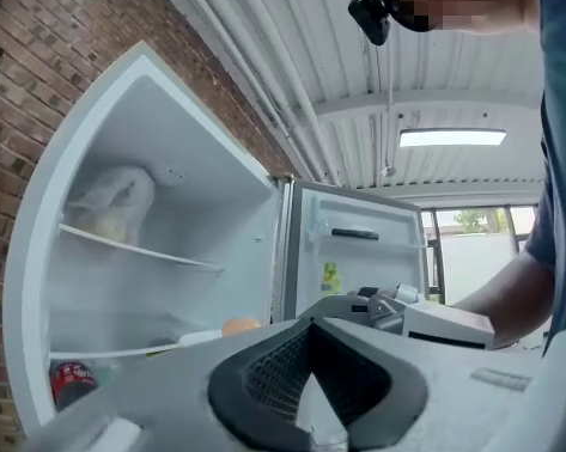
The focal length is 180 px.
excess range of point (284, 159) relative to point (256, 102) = 0.58 m
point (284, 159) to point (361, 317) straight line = 2.10 m
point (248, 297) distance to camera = 0.47 m
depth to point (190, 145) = 0.35 m
